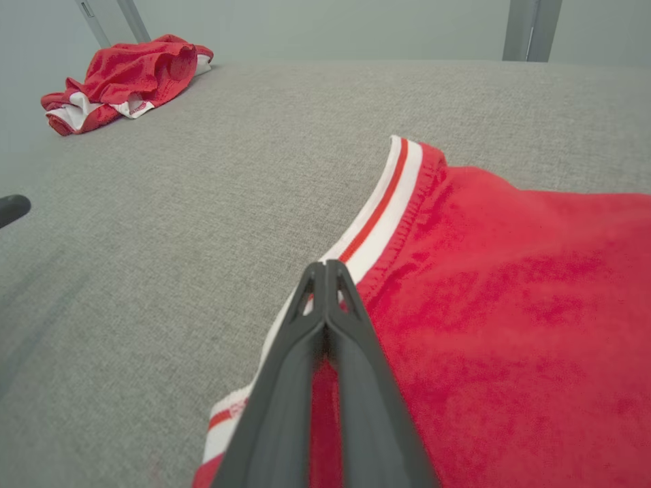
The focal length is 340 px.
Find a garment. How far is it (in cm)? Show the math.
Location: (138, 73)
Edges: (43, 107), (212, 54)
Size in pixels = √((212 - 43)² + (107 - 54)²) = 177 px
Real size ≈ 22.0 cm
Depth = focal length · real size / size in pixels = 340 · 22.0 / 177 = 42.3 cm
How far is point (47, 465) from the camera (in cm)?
14.0
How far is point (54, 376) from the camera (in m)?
0.17
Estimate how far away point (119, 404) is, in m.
0.14
